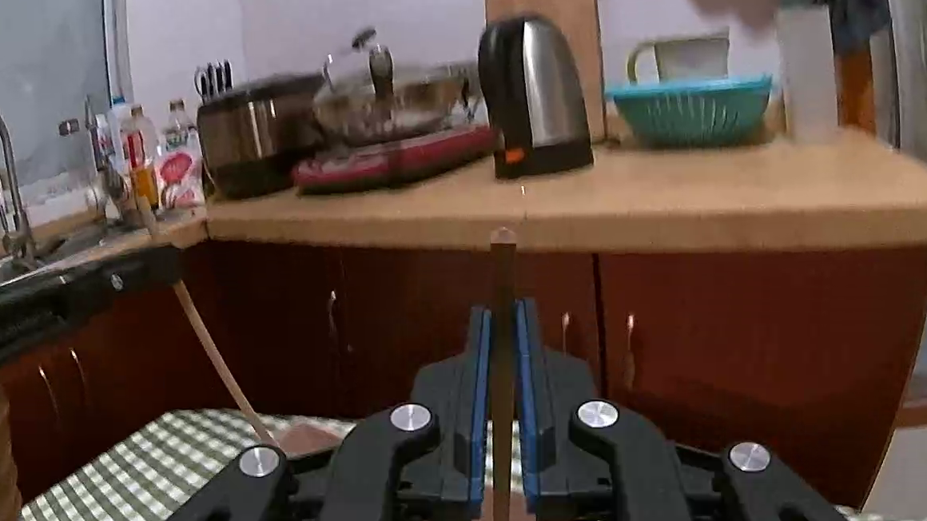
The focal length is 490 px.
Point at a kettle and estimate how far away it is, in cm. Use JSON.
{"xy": [530, 83], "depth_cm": 64.9}
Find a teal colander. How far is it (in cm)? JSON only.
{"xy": [698, 112], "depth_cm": 67.8}
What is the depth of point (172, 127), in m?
1.04
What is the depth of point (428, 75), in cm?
81.3
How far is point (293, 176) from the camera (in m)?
0.84
